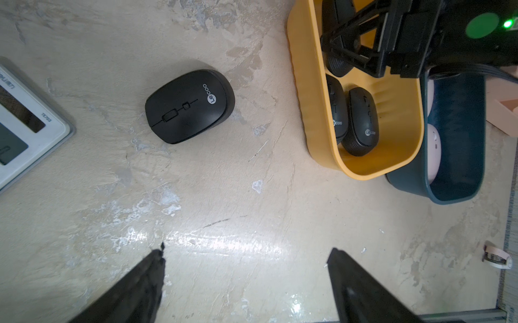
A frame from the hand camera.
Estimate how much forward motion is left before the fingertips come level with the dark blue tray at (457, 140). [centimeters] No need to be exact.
The dark blue tray at (457, 140): 23 centimeters.
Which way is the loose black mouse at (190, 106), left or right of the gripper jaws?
From what I can see, left.
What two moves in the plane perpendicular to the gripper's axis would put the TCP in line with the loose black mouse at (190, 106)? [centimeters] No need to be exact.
Move the gripper 6 centimeters to the left and 5 centimeters up.
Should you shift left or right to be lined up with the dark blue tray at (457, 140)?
Right, I think.
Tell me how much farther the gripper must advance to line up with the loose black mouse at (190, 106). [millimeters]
About 125 millimeters, forward only.
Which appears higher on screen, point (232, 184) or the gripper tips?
Point (232, 184) is higher in the frame.
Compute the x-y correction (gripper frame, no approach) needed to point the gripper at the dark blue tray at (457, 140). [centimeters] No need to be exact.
To center the dark blue tray at (457, 140) on the tool axis, the gripper moves 36 centimeters to the right and 3 centimeters down.
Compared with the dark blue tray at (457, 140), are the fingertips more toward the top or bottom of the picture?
The fingertips are closer to the bottom edge than the dark blue tray at (457, 140).
